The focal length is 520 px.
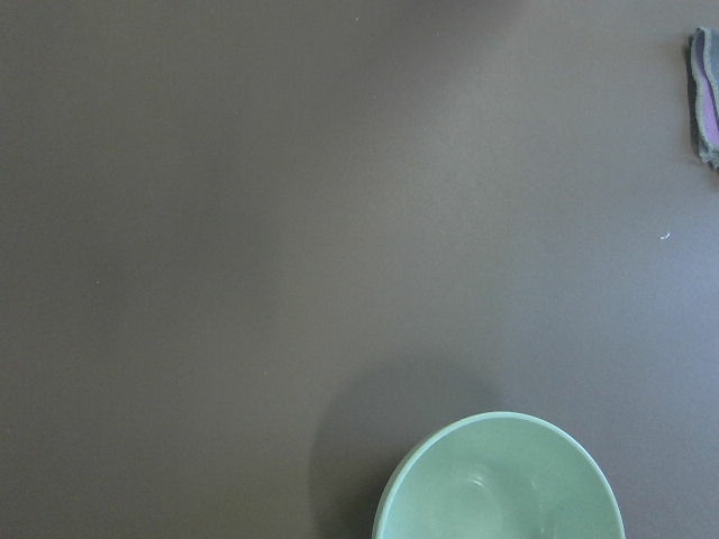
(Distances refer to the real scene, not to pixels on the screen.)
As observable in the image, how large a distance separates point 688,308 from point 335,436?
0.270 m

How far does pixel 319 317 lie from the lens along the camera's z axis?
30.8 cm

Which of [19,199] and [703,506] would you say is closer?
[19,199]

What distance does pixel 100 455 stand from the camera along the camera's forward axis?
265mm

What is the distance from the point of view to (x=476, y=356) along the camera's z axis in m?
0.326

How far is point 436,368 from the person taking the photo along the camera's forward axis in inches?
12.53

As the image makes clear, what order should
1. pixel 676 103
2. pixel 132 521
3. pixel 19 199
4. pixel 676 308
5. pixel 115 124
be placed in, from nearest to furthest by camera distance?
pixel 132 521 < pixel 19 199 < pixel 115 124 < pixel 676 308 < pixel 676 103

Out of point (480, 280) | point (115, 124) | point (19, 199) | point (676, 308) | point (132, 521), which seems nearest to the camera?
point (132, 521)

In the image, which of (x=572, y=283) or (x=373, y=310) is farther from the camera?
(x=572, y=283)

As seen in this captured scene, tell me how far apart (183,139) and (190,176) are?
2.4 cm

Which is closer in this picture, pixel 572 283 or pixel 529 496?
pixel 529 496

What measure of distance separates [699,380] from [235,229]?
1.085 feet

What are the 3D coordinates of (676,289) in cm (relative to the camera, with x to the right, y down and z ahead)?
(22.8, 1.2, 37.5)

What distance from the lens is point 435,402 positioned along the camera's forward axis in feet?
1.029

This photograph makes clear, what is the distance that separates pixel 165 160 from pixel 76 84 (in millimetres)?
67

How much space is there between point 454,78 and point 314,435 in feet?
0.843

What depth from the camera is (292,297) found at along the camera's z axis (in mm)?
307

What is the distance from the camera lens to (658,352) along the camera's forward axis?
360 mm

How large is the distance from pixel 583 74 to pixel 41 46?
36.8 centimetres

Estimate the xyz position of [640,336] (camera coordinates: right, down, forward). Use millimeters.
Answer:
(193, 44, 359)

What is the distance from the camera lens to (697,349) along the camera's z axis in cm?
36.8

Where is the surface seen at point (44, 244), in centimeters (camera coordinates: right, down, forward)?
(-17.0, -1.5, 28.0)

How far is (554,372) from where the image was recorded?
33.7 centimetres
